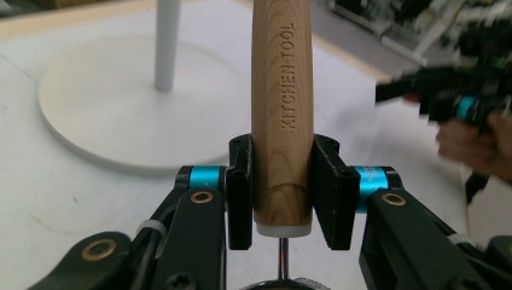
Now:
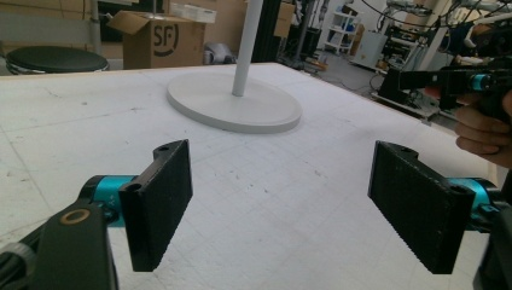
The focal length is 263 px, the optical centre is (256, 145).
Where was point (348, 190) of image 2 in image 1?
[325, 266]
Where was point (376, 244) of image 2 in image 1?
out of view
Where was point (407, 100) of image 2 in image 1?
[364, 12]
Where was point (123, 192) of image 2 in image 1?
on the gripper
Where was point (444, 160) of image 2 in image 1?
[422, 157]
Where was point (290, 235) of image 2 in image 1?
out of view
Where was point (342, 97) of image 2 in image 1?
hidden
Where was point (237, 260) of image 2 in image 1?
out of view
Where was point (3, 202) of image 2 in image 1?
out of view
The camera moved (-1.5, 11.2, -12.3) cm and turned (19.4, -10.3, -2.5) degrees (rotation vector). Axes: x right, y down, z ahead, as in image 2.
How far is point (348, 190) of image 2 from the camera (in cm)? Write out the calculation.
Match in image 1: (325, 266)
Lens distortion: small
With the camera's turn undone = (325, 266) rotated by (-19.4, 10.3, 2.5) degrees = (398, 423)
Shift in y = 423 − 190 = 233 px
Pixels from centre = 423 − 145 = 278 px
Depth = (focal length × move down − pixels from centre × move ahead) ÷ shift = (263 × 11.2 − 278 × (-12.3)) ÷ 233 = (2945.6 − (-3419.4)) ÷ 233 = 6365 ÷ 233 = 27.3 cm
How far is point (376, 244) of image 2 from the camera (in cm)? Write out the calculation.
Match in image 1: out of view, so can't triangulate
Estimated depth ≈ 21.4 cm
